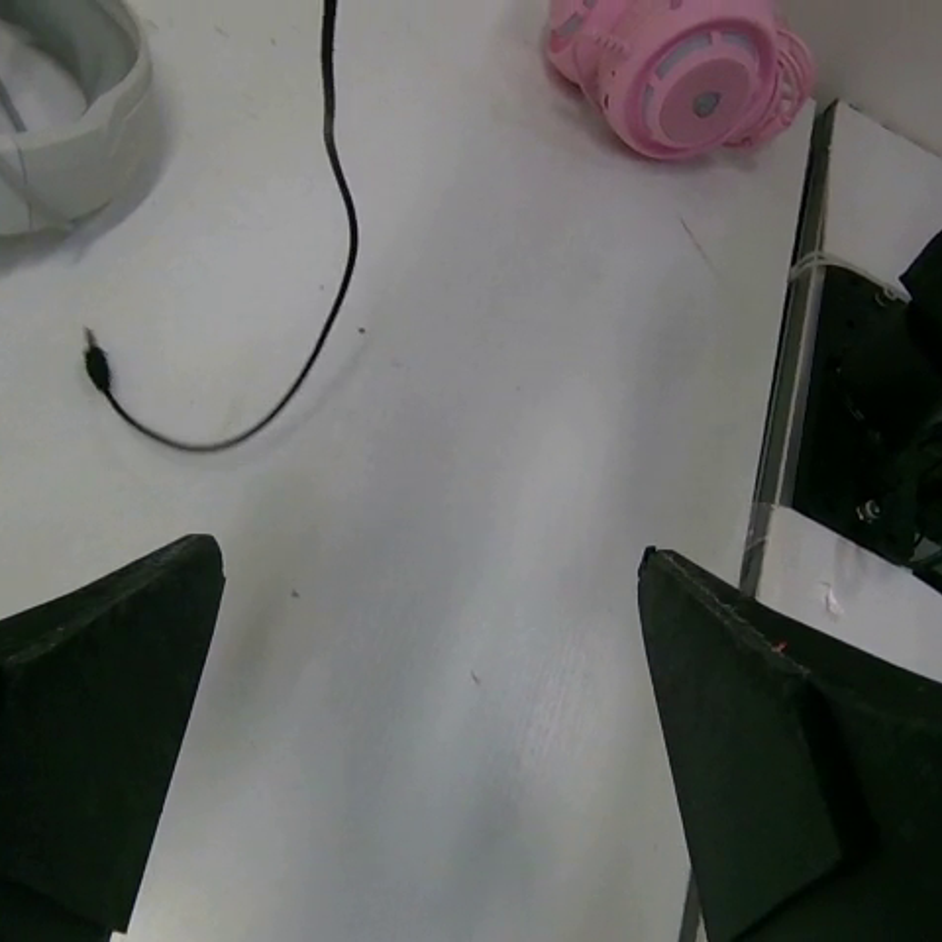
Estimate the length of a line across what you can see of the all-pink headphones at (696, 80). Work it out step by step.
Actual span: about 15.1 cm
Edges: (570, 80), (813, 80)
Apparent span = 813 - 570 = 243 px
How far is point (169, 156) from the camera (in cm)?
38.1
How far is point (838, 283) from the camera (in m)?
0.491
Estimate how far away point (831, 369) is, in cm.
45.1
